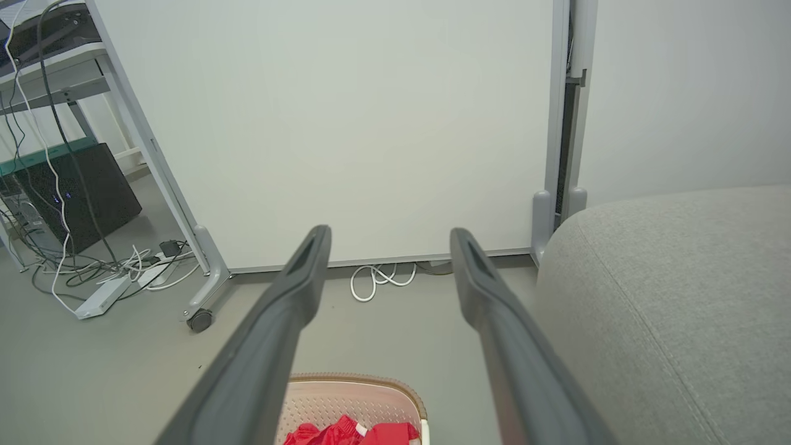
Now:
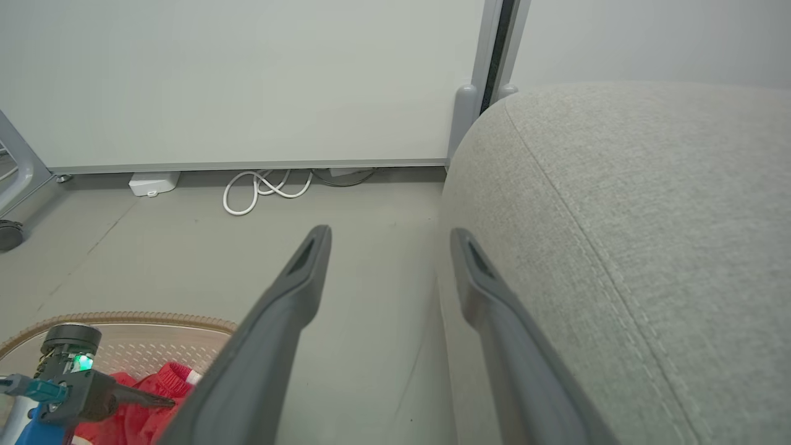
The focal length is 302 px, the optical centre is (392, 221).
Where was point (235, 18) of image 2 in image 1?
[371, 166]
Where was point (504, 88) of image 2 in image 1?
[574, 189]
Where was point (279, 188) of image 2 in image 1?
[391, 277]
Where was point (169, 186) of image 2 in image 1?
hidden
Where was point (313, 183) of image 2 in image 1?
[417, 272]
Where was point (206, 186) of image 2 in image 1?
[336, 279]
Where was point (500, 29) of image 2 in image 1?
[562, 149]
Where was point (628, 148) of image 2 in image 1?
[662, 256]
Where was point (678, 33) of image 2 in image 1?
[721, 129]
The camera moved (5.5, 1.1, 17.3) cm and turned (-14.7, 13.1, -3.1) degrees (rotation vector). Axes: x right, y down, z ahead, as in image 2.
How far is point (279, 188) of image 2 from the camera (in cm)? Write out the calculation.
In image 1: (391, 277)
Lens distortion: small
Corrected for the turn = (391, 277) rotated by (14.7, -13.1, 3.1) degrees = (320, 197)
Disparity in x = 320 - 279 = 41 px
Pixels from centre = 320 - 392 = -72 px
Depth = (focal length · move right - pixels from centre · move ahead) / disparity = (302 · 5.5 - (-72) · 17.3) / 41 = (1661 - (-1245.6)) / 41 = 2906.6 / 41 = 70.9 cm
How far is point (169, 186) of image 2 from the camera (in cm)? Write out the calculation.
In image 1: hidden, so can't triangulate
Depth ≈ 70.8 cm
